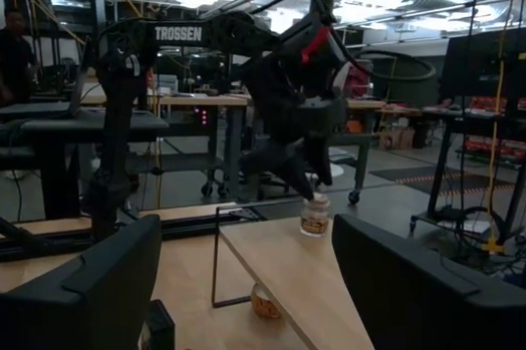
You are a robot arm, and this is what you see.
From the tips of the fingers, how far is it to the jar at 314,218? Round it. Answer in a sentence. That's about 0.42 meters.
